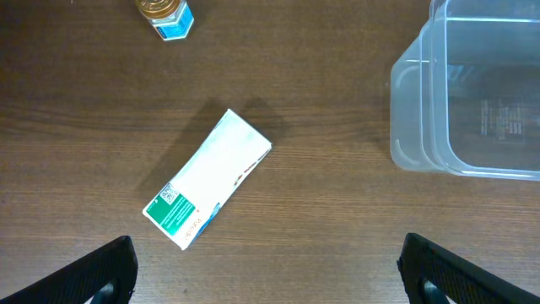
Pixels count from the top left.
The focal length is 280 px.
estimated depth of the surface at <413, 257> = 3.5 inches
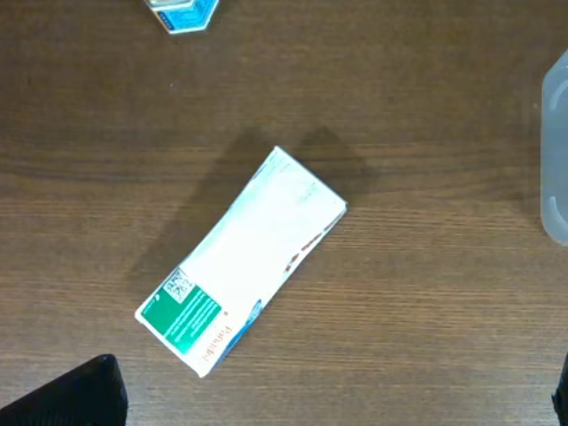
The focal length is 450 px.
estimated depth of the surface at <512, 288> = 9.7 inches
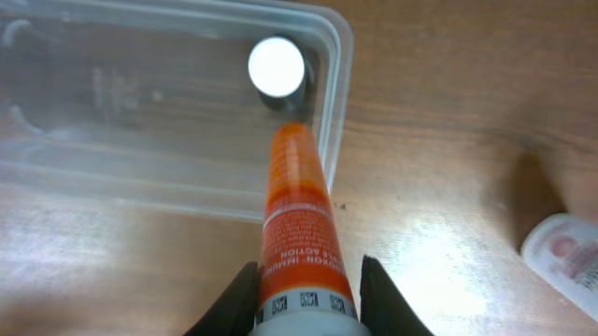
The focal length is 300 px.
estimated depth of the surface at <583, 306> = 9.3 inches
